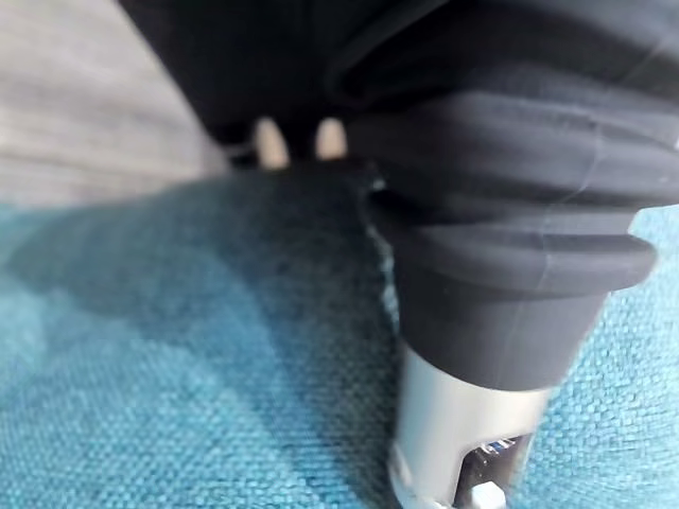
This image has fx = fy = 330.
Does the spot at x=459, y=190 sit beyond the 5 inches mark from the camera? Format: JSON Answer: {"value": false}
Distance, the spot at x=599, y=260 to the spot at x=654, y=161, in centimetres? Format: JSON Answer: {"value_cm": 1.9}
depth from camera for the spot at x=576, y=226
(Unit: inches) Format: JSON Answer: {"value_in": 2.5}
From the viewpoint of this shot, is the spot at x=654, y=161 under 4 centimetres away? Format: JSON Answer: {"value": false}
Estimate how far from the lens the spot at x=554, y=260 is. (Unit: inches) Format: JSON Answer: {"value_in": 2.4}
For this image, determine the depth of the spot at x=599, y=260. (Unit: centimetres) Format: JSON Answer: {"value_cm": 6.1}
